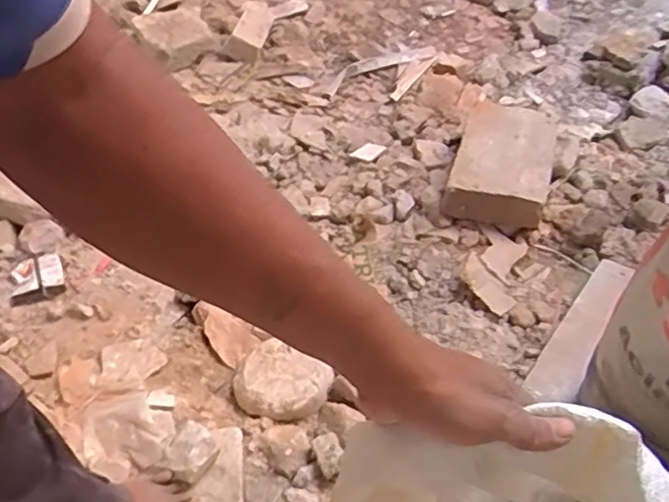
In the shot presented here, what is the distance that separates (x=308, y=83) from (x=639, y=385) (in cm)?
121.0

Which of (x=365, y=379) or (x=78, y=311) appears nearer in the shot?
(x=365, y=379)

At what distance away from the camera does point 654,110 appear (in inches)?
49.55

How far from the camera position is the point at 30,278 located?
4.010 ft

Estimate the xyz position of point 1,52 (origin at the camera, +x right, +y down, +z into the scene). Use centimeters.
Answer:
(-13.2, -7.9, 24.7)

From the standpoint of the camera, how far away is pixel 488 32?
1.568 metres

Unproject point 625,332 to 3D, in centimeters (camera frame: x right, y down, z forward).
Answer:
(28.7, 8.0, 61.5)

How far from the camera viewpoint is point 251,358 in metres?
1.055

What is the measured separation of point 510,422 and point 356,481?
0.347ft

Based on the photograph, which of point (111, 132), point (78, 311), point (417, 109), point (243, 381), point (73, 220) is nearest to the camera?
point (111, 132)

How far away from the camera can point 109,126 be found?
0.967 feet

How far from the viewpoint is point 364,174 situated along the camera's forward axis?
1360 mm

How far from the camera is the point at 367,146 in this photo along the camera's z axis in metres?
1.417

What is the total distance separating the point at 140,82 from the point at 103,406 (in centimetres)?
84.3

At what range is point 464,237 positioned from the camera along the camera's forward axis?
120.4 cm

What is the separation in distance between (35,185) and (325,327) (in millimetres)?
170

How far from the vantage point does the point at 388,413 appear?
1.242 feet

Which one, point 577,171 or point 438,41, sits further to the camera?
point 438,41

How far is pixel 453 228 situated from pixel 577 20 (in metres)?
0.662

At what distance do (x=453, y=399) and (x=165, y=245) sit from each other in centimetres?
18.2

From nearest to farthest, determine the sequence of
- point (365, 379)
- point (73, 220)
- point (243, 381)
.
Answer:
point (73, 220) → point (365, 379) → point (243, 381)

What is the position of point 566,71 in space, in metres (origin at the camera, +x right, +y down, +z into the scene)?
(0.520, -0.403, 1.397)
